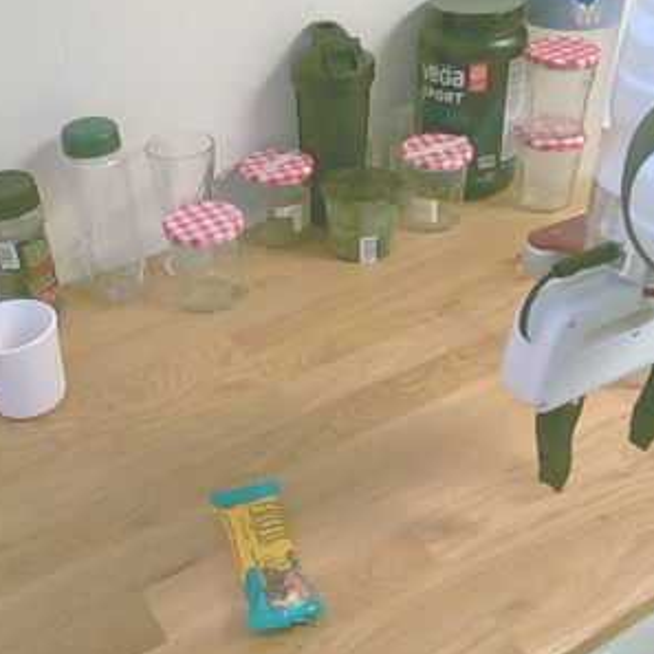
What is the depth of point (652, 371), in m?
0.610
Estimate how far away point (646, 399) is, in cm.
62.3
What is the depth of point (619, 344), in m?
0.529
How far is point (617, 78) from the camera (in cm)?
47.3
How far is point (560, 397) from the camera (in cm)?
52.6
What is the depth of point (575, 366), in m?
0.517
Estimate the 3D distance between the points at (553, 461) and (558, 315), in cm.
14.2
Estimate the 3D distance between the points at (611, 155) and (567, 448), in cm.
19.4
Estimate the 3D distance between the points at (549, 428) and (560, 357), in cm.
8.9
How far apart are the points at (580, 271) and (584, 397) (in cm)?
9.7
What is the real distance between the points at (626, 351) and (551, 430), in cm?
7.4
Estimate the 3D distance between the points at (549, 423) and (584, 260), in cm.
12.8
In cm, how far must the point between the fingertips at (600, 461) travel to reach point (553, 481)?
4.9
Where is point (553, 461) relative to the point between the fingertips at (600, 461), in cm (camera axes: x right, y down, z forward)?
-4.5, -0.5, -3.6
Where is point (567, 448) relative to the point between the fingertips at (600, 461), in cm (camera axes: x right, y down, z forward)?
-4.2, -1.6, -5.3
